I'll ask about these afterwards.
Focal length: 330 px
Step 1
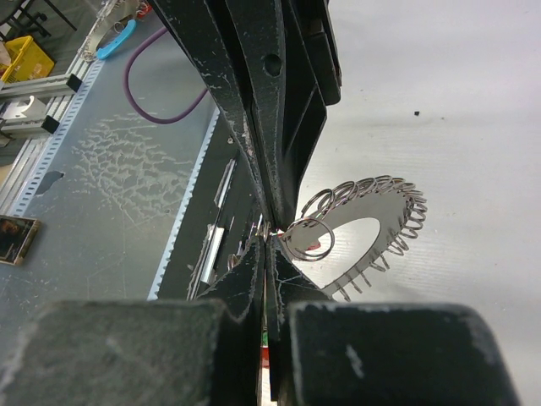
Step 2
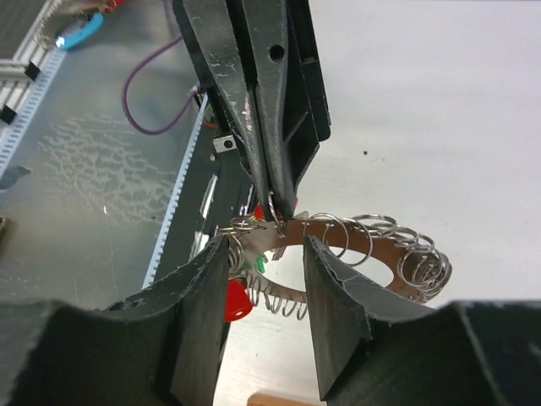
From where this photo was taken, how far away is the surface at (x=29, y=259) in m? Estimated at 0.516 m.
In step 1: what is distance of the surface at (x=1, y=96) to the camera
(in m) Estimated at 0.781 m.
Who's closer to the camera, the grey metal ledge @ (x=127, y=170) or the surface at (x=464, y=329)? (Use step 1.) It's the surface at (x=464, y=329).
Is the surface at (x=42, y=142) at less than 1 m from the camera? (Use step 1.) yep
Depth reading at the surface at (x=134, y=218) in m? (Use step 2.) It's about 0.518 m away.
